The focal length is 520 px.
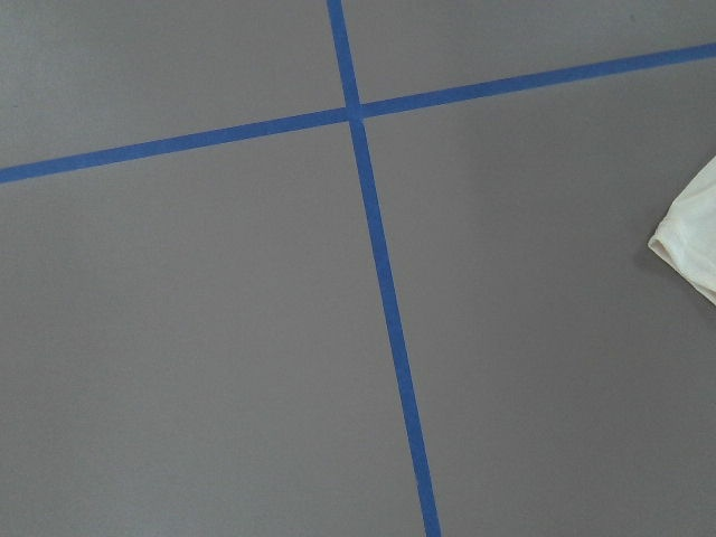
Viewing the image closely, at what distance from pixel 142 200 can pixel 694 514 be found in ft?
1.434

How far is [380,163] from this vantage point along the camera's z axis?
1.183 feet

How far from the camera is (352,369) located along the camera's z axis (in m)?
0.356

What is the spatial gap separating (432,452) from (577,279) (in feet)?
0.511

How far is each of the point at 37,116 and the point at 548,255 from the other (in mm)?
366

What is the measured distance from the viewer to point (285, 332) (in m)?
0.356

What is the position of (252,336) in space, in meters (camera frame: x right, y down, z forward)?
(-0.073, 0.044, 0.355)

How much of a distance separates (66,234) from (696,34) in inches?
18.20

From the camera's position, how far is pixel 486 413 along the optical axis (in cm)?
35.7

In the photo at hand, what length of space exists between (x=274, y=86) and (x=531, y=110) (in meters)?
0.180

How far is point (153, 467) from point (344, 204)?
0.723 feet

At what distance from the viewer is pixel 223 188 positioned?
1.175ft

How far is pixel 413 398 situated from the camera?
356 mm

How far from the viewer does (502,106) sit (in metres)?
0.363

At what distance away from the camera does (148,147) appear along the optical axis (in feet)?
1.173

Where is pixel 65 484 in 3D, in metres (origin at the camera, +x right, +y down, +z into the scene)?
(-0.198, 0.144, 0.350)

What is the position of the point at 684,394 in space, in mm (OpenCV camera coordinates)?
(225, 85, 359)

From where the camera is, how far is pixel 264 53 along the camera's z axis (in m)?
0.361
